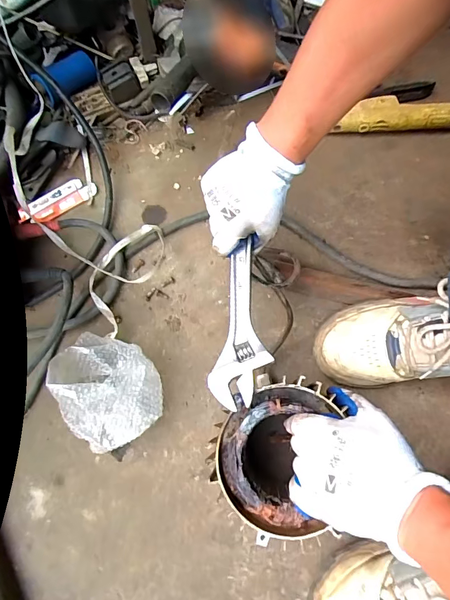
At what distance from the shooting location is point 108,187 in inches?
22.50

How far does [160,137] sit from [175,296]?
0.857 ft

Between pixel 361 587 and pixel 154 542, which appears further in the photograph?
pixel 154 542

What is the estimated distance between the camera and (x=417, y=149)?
23.84 inches

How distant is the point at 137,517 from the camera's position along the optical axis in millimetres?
473

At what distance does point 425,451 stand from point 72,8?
0.732 meters

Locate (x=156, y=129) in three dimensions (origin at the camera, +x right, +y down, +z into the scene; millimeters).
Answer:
(-109, -271, 615)

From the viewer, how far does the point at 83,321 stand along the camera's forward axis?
1.742 ft

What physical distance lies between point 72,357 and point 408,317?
41.5cm

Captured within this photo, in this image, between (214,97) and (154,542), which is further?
(214,97)

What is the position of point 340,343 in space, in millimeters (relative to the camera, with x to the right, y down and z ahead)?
(145, 54, 484)

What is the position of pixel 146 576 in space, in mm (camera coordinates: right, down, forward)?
(-92, 325, 454)

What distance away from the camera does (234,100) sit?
2.056 ft

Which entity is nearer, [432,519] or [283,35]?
[432,519]

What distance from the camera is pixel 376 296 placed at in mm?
543

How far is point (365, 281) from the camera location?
0.547m

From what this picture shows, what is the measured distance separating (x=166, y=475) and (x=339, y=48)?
19.23 inches

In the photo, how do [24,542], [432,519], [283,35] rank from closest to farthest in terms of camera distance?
1. [432,519]
2. [24,542]
3. [283,35]

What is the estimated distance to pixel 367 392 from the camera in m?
0.513

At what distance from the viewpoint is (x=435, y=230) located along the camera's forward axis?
22.36 inches

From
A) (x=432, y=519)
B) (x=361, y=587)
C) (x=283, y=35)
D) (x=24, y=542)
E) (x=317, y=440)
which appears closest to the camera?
(x=432, y=519)

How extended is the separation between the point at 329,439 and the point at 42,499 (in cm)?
37.2

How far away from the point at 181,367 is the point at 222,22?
1.615 ft
